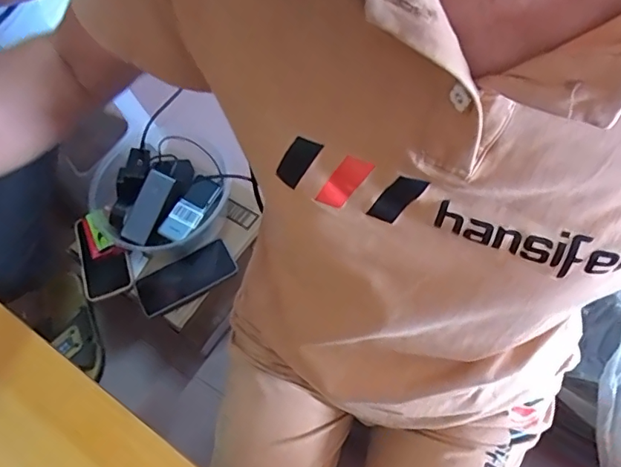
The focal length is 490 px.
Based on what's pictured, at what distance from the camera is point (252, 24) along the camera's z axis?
0.229m

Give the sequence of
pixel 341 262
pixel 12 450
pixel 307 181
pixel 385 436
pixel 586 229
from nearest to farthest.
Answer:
pixel 586 229, pixel 307 181, pixel 341 262, pixel 12 450, pixel 385 436

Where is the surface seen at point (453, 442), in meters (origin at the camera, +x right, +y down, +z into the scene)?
(0.130, 0.190, 0.447)

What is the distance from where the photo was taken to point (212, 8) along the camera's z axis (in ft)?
0.777

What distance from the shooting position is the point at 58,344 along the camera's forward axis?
89.7 cm

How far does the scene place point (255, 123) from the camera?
27.9 centimetres

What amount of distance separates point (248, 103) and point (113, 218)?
2.001ft

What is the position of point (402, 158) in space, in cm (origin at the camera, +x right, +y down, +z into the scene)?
(4.4, -3.6, 23.4)

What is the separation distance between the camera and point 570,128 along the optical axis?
0.644 ft

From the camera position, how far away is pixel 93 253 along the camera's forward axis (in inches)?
32.69

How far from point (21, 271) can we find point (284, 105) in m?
0.668

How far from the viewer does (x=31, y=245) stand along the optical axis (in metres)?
0.756

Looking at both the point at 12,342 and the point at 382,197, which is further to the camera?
the point at 12,342

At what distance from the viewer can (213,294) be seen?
32.03 inches

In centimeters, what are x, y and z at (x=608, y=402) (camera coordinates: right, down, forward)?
(35.3, 20.0, 58.1)

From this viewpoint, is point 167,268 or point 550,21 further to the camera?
point 167,268

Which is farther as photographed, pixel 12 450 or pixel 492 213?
pixel 12 450

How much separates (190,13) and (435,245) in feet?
0.576

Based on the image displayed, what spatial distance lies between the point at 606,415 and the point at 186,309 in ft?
1.977

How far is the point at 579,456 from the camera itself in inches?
31.52

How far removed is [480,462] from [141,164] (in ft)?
2.206

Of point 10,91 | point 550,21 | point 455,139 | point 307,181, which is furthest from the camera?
point 10,91

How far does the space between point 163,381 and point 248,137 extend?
728 mm
